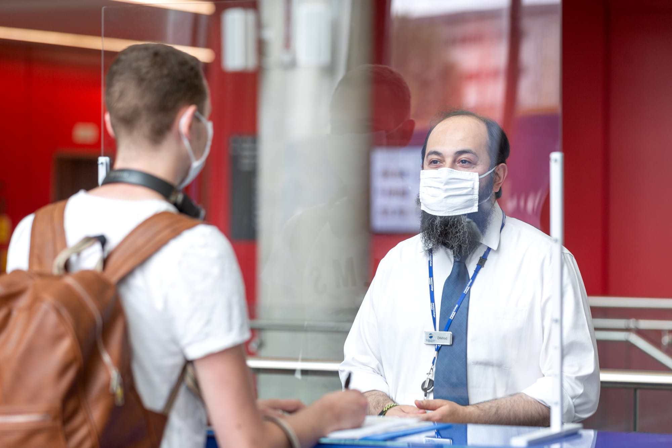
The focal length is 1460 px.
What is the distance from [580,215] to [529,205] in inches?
248

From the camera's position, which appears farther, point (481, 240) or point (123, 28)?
point (123, 28)

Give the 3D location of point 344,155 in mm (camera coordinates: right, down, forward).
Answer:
(38, -316, 6723)

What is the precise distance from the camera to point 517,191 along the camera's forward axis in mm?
4832

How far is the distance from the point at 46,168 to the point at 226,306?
14.3m

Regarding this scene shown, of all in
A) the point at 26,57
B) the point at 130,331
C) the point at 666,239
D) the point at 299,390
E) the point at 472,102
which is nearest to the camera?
the point at 130,331

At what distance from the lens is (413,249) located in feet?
15.5

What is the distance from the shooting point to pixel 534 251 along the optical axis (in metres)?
4.29

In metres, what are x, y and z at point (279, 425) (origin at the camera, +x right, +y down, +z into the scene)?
(-0.10, 0.37, 2.65)

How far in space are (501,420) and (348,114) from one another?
2.84 m

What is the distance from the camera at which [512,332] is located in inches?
164

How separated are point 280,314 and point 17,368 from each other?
4855 mm

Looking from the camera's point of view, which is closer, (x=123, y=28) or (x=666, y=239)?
(x=123, y=28)

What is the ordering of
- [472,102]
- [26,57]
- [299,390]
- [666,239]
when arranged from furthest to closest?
[26,57], [666,239], [299,390], [472,102]

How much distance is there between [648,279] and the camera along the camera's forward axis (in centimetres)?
1098

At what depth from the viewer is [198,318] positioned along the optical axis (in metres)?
2.40

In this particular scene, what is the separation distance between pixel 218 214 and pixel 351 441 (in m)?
3.60

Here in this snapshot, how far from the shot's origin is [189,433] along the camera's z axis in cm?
260

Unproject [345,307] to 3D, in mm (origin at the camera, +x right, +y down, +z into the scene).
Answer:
(43, 393, 6852)

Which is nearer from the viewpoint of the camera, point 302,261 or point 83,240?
point 83,240

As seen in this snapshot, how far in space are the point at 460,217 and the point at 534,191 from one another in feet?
1.84

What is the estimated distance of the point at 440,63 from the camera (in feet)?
19.0

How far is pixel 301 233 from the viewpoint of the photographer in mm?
6973
